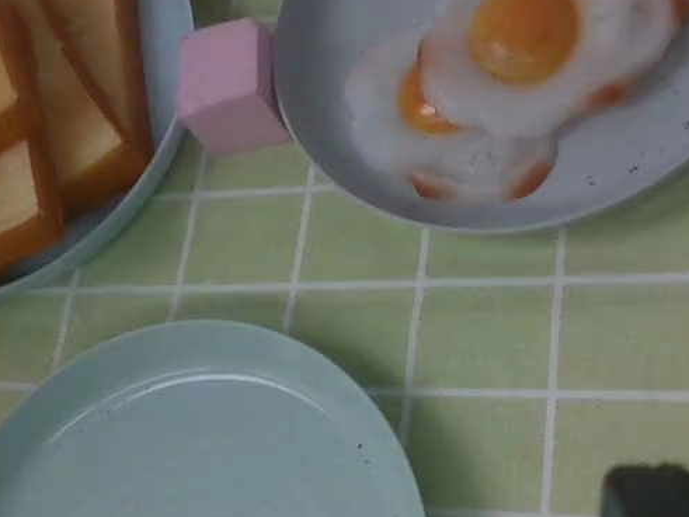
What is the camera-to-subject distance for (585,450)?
0.391m

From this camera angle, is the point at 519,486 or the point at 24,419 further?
the point at 24,419

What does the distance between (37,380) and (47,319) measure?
2.5cm

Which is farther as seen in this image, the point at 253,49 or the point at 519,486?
the point at 253,49

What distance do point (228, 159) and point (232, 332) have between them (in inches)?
3.37

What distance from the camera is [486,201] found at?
433 millimetres

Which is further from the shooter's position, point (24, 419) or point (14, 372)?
point (14, 372)

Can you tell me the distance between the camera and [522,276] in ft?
1.389

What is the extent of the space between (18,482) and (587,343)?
20.8 cm

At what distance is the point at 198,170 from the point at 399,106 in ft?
0.284

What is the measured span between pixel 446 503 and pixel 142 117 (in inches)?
7.85

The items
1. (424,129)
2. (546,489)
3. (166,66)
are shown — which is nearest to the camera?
(546,489)

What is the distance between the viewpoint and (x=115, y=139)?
465 mm

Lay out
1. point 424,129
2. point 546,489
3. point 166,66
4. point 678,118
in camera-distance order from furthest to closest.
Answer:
1. point 166,66
2. point 424,129
3. point 678,118
4. point 546,489

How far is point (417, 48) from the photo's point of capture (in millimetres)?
467

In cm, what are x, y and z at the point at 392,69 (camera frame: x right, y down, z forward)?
(1.7, -6.9, 46.6)

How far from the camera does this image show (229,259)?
1.543ft

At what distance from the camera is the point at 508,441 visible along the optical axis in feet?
1.313

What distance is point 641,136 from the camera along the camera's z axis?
0.425 meters

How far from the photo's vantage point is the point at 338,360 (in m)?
0.435

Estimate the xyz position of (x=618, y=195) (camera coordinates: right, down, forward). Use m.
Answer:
(0.086, -0.020, 0.407)

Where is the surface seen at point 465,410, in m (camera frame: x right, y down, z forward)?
(0.039, 0.049, 0.410)

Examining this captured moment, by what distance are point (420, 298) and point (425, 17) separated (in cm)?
11.3
